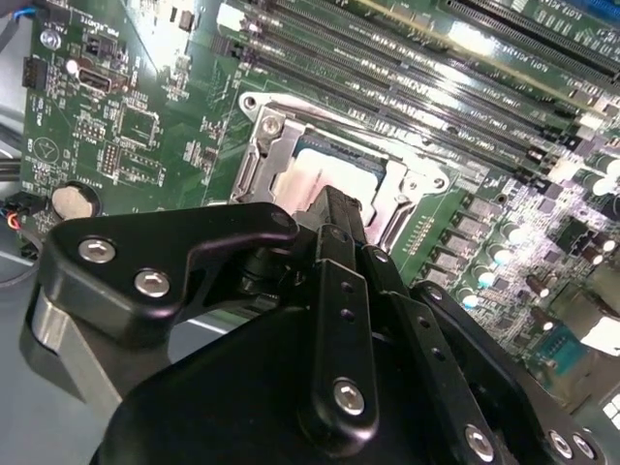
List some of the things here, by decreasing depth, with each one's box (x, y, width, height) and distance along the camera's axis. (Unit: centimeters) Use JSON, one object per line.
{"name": "black memory slot", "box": [263, 30, 268, 126], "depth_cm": 17.1}
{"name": "black memory slot", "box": [252, 54, 266, 119], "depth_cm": 16.8}
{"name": "green motherboard", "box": [21, 0, 599, 356], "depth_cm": 16.6}
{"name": "black memory slot", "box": [271, 6, 272, 130], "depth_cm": 16.5}
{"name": "black memory slot", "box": [445, 0, 175, 93], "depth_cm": 15.6}
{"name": "black memory slot", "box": [446, 0, 174, 80], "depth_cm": 15.2}

